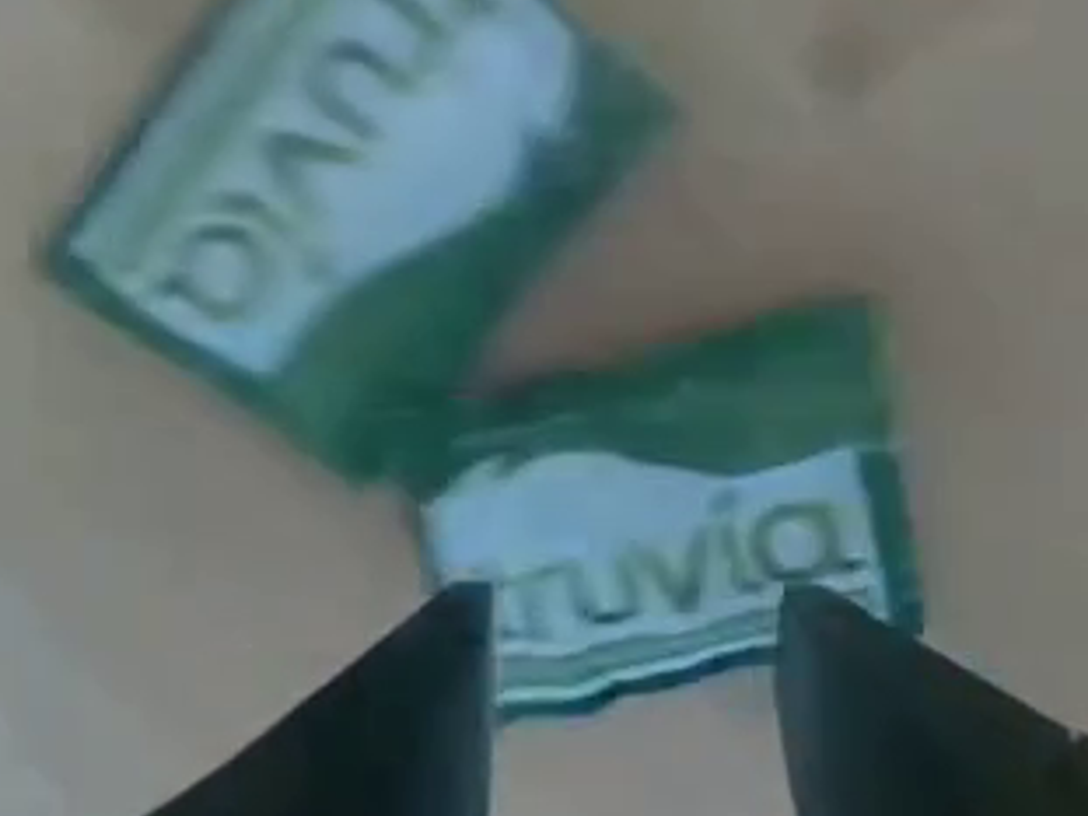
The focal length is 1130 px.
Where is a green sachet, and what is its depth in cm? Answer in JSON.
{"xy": [397, 127], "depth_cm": 10.0}
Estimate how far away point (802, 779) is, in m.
0.094
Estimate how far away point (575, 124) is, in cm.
10.2
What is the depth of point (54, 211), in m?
0.107
